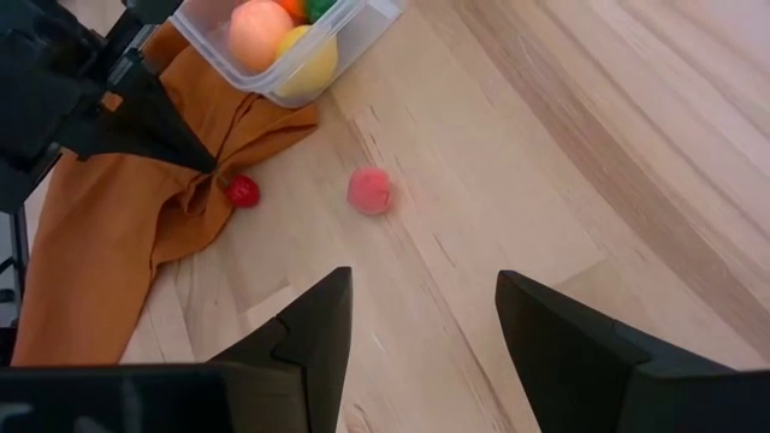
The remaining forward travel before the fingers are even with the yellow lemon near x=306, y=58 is 18.0 cm.
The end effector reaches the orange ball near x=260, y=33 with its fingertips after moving 10.1 cm to the left, 8.4 cm up and 22.6 cm forward.
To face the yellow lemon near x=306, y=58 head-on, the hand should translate 6.0 cm to the left and 6.5 cm up.
